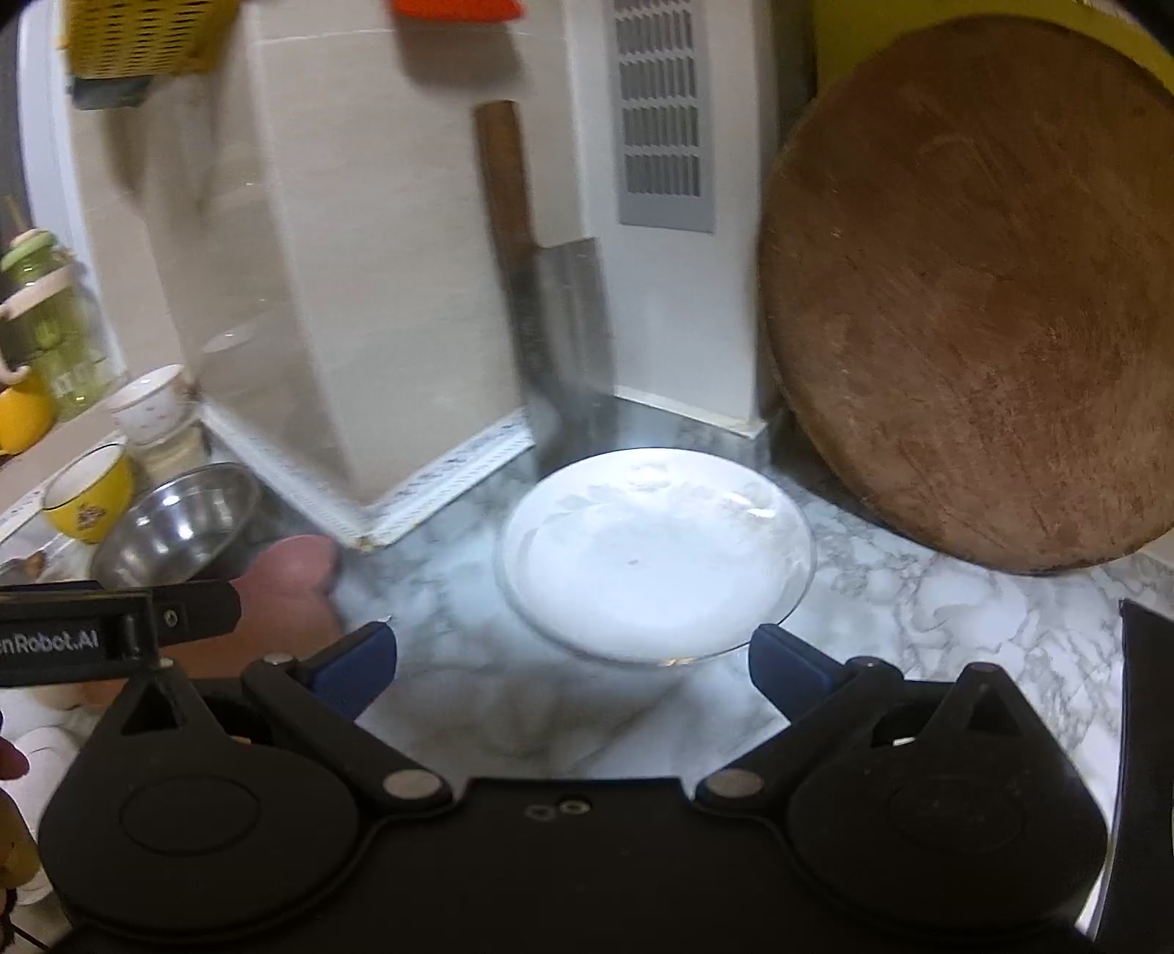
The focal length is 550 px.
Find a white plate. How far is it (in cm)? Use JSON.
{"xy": [652, 557], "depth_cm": 37.7}
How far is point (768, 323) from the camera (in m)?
0.331
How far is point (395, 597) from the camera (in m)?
0.354
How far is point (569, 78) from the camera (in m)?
0.319
